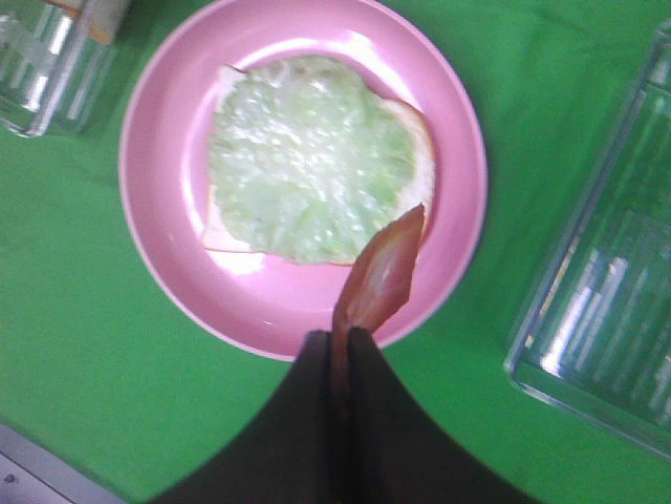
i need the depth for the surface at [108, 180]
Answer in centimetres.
33.7 centimetres
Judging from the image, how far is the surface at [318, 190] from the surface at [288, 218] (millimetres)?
23 millimetres
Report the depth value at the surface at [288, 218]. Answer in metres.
0.293 metres
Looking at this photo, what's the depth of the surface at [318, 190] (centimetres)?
28.9 centimetres
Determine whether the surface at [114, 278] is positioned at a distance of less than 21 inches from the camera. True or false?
true
